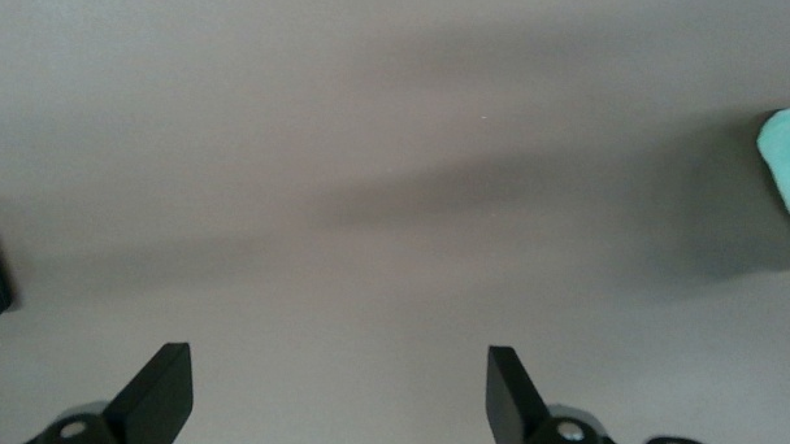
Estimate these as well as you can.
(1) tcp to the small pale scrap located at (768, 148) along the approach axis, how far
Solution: 6.5 in
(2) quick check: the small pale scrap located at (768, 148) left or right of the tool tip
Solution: Right
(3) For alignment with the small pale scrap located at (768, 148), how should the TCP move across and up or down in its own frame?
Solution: Right: 10.5 in / up: 2.3 in
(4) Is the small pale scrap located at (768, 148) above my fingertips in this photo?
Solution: Yes
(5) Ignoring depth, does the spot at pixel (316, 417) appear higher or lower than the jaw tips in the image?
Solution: Lower
